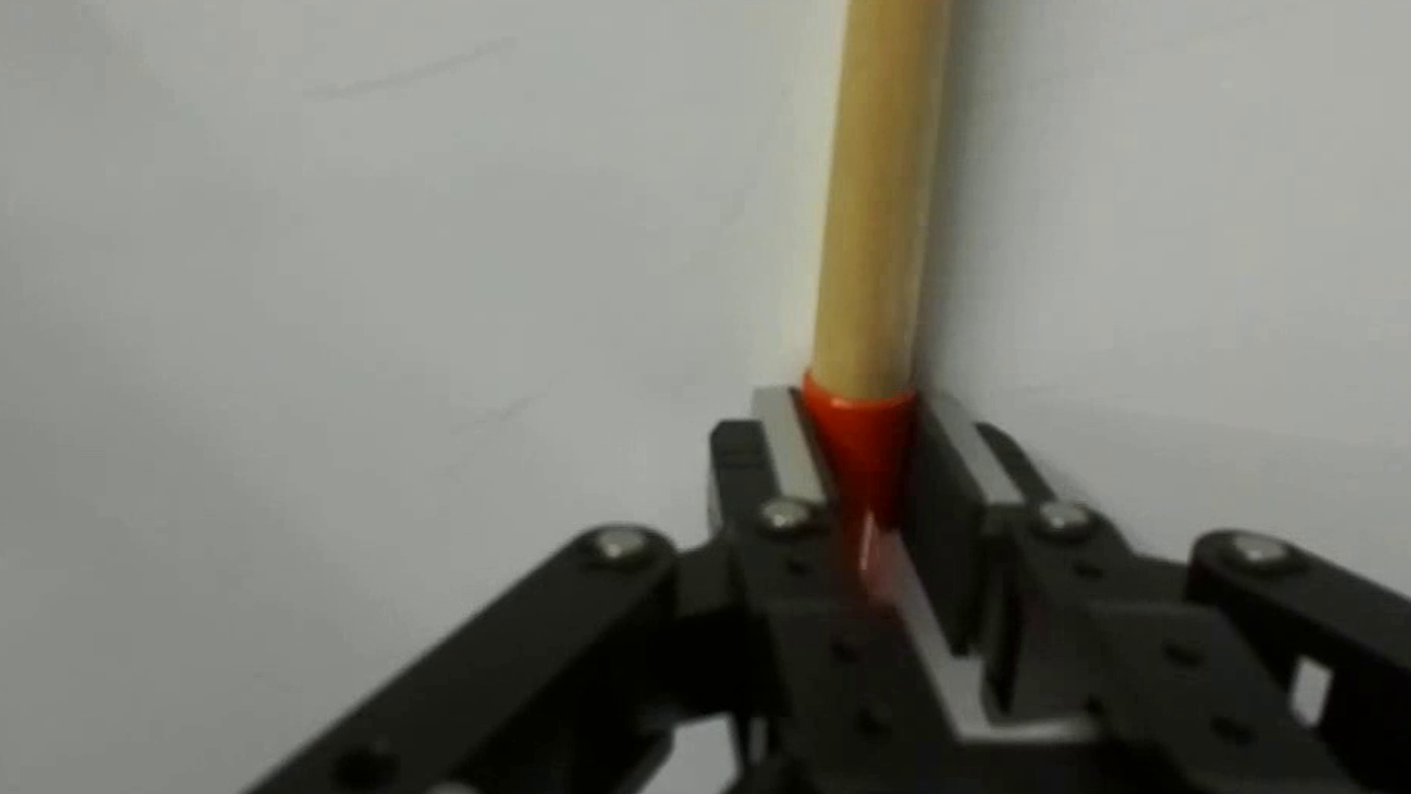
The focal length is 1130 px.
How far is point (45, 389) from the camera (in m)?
0.186
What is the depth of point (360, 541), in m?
0.193
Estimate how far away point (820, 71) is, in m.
0.148
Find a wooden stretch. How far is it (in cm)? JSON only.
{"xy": [885, 122], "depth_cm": 14.1}
